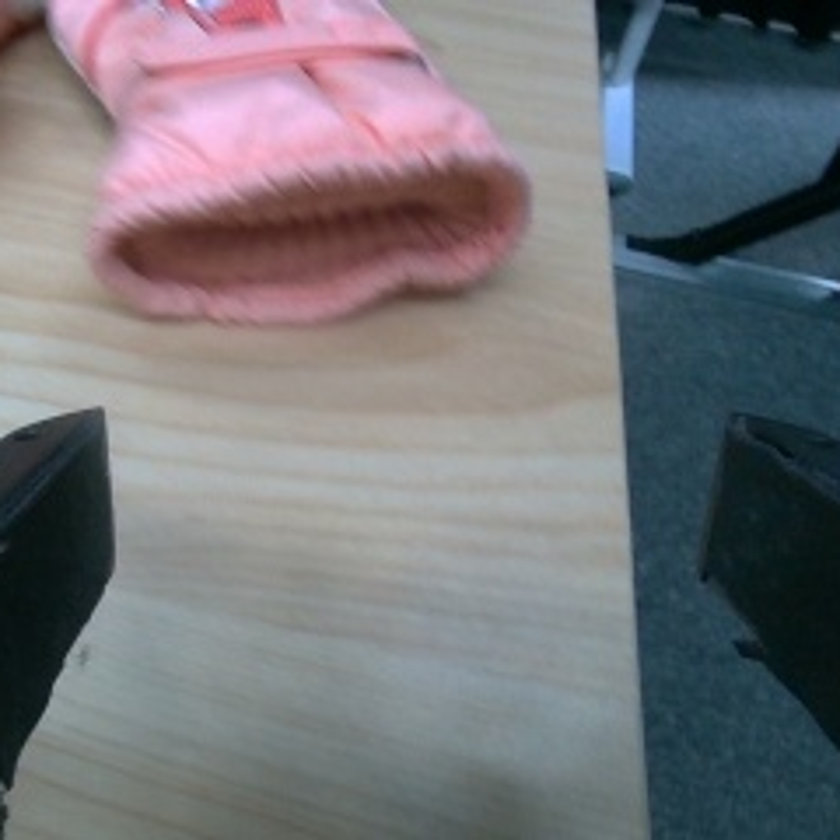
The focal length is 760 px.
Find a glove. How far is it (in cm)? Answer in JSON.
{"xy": [313, 187], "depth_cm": 15.4}
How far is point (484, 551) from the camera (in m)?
0.15
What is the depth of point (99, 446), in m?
0.09
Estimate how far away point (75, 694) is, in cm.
12.7
